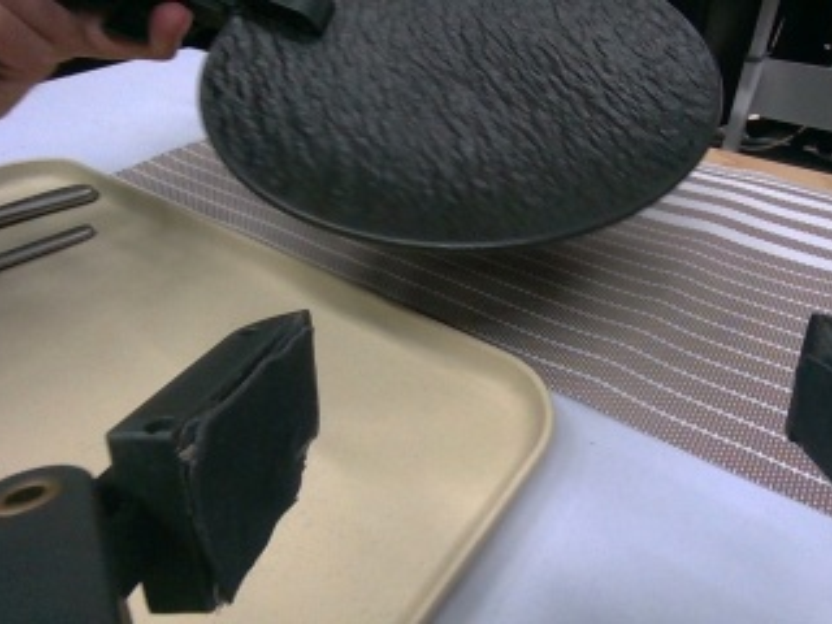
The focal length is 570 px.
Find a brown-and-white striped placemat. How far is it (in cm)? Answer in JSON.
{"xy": [651, 310], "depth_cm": 25.6}
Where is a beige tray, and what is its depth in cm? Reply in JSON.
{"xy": [74, 331], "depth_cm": 23.8}
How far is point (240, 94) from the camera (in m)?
0.230
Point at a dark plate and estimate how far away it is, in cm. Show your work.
Position in the image: (474, 123)
Edges: (206, 124), (713, 124)
Size in pixels = 713 - 206 = 507 px
Real size ≈ 19.8 cm
Distance = focal length × real size / size in pixels = 570 × 19.8 / 507 = 22.3 cm
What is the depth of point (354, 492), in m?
0.180
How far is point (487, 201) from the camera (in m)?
0.211
